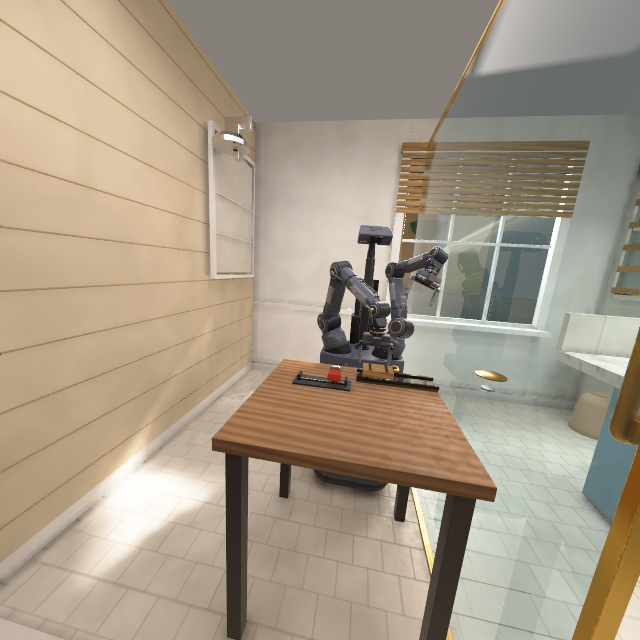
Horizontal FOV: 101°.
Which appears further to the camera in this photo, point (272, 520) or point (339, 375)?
point (272, 520)

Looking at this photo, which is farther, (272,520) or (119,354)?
(119,354)

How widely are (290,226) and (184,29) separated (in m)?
1.527

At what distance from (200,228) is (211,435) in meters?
1.546

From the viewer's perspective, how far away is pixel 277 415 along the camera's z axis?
2.712 ft

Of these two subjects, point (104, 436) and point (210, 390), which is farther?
point (210, 390)

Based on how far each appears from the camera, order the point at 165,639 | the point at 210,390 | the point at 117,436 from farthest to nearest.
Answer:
the point at 210,390 > the point at 117,436 > the point at 165,639

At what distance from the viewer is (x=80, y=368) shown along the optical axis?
1186 mm

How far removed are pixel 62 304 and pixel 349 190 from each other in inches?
95.84

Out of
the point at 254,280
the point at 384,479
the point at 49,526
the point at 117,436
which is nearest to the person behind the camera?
the point at 384,479

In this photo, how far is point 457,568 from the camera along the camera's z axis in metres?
0.678

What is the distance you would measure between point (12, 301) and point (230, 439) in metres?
0.987

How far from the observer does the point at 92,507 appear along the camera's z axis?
4.244 ft

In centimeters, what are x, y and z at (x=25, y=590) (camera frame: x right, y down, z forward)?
(-110.0, 101.0, 95.7)

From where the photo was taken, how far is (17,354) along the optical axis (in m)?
0.960

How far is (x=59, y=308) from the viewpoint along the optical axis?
3.545 feet

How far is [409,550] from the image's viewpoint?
1.183 m

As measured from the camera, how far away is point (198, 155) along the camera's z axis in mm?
1845

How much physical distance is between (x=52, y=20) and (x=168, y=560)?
218.3 centimetres

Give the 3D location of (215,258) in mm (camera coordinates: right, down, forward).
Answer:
(-826, -486, 2025)

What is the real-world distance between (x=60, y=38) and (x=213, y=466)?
212.4cm

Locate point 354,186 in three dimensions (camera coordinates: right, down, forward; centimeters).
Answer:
(35.2, -136.3, 261.7)

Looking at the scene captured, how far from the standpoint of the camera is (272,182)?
8.994ft
